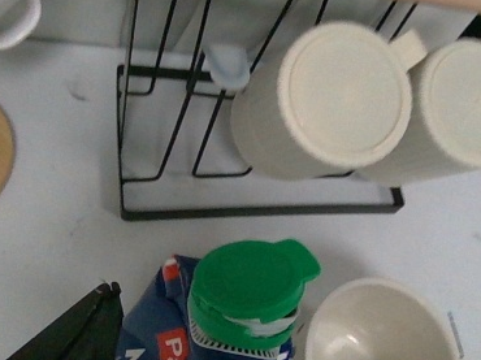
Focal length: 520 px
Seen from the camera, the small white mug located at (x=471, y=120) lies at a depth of 28.5 cm.
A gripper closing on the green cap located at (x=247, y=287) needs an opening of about 2.9 cm.
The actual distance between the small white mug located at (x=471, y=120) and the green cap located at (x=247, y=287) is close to 19.6 cm.
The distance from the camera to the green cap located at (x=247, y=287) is 13.9 cm.
